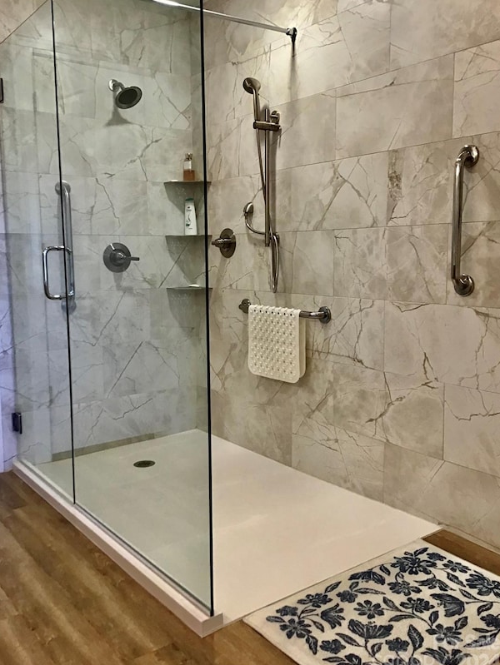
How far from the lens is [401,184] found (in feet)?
7.84

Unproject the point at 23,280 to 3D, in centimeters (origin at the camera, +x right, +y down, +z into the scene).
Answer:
(-110, -25, 297)

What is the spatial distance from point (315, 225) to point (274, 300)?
461mm

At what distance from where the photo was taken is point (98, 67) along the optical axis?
2176mm

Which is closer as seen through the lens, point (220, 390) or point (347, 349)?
point (347, 349)

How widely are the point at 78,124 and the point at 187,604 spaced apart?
1784 mm

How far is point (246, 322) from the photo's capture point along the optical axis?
10.7 ft

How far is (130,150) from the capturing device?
2052mm

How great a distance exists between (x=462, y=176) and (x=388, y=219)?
15.9 inches

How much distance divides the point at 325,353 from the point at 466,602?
1.24 metres

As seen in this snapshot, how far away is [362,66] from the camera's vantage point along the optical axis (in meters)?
2.51

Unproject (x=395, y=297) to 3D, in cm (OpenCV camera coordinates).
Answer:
(58, -14, 245)

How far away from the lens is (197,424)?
184cm

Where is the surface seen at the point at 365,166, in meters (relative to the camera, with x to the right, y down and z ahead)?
(0.48, -0.69, 2.54)

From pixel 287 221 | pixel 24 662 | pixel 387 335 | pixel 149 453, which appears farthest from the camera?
pixel 287 221

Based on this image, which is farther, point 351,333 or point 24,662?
point 351,333

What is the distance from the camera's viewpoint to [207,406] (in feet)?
5.74

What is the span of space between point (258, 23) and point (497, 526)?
7.80ft

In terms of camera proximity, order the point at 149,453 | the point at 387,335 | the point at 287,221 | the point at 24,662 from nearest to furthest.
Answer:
the point at 24,662 < the point at 149,453 < the point at 387,335 < the point at 287,221

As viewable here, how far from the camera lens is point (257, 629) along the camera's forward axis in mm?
1740

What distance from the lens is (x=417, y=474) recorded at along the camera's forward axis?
95.9 inches

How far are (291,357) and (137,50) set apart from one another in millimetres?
1507

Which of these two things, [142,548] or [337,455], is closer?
[142,548]
